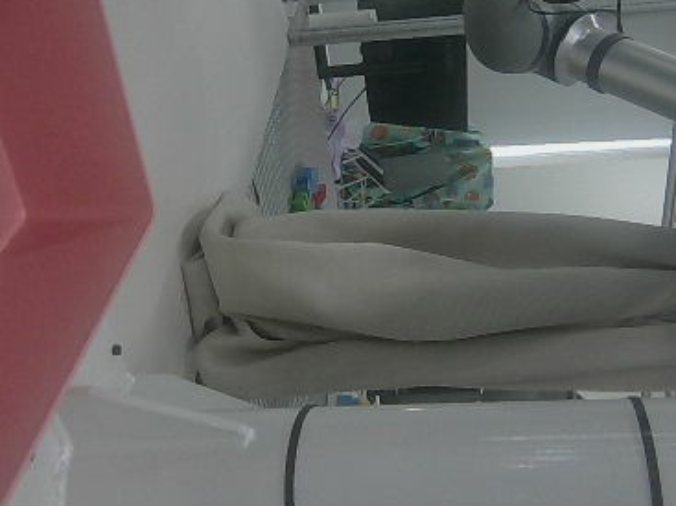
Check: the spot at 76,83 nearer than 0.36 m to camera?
No
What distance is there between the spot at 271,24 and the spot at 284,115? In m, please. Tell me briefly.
roughly 0.186 m
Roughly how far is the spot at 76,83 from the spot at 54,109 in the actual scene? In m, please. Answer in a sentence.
They're about 0.028 m apart.
